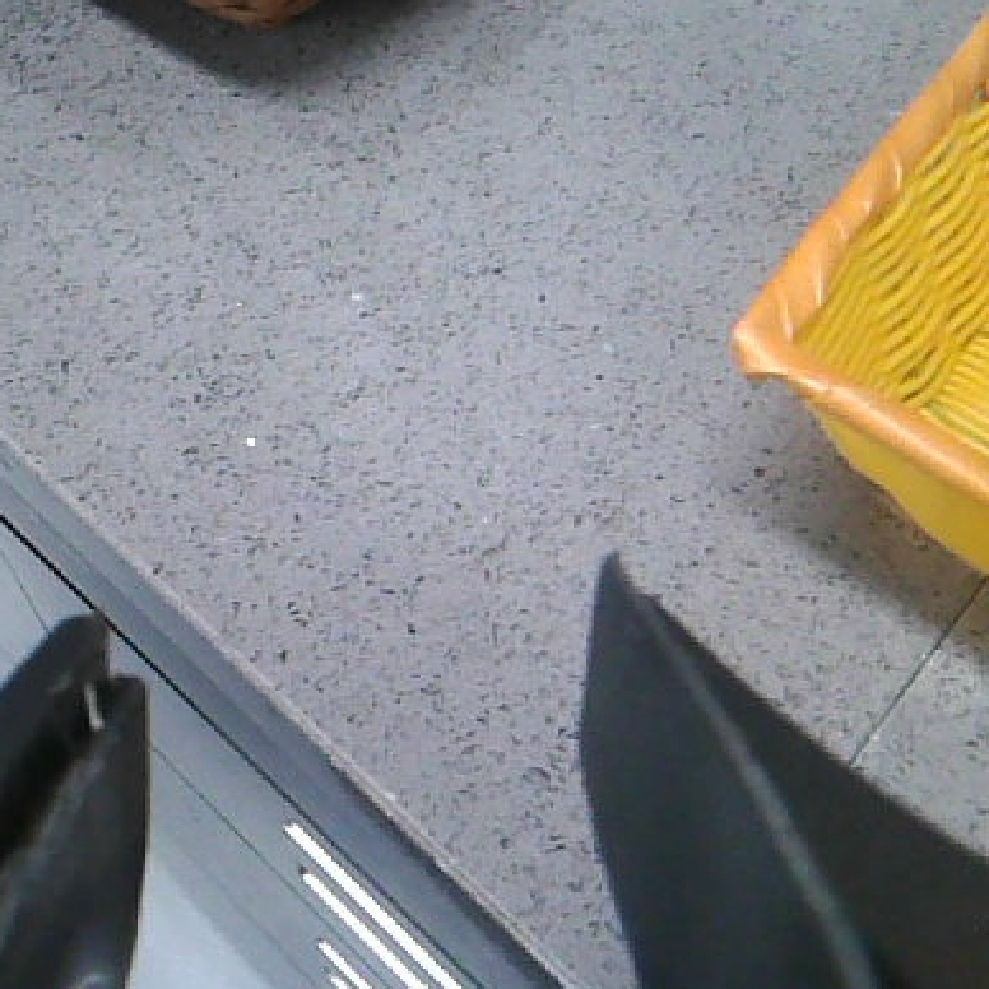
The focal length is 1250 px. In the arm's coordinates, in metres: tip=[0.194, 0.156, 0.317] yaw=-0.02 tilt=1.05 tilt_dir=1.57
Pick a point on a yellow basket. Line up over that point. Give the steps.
Yellow basket: at (954, 319)
Spot straight below the gripper: below the image
Error right in the image ≈ 0.164 m
Error up in the image ≈ 0.182 m
Image right, in the arm's axes = (cos(yaw), sin(yaw)) = (cos(-0.02), sin(-0.02)) = (1.000, -0.020)
Image up, in the arm's axes = (-sin(yaw), cos(yaw)) = (0.020, 1.000)
Move = error right × image right + error up × image up = 0.164 × (1.000, -0.020) + 0.182 × (0.020, 1.000) = (0.168, 0.179) m
Target = tip + move = (0.194, 0.156) + (0.168, 0.179) = (0.362, 0.335) m
Length of the move = √(0.168² + 0.179²) = 0.245 m
Lined up before the move (within 0.02 m)? 0.245 ≥ 0.02, so no
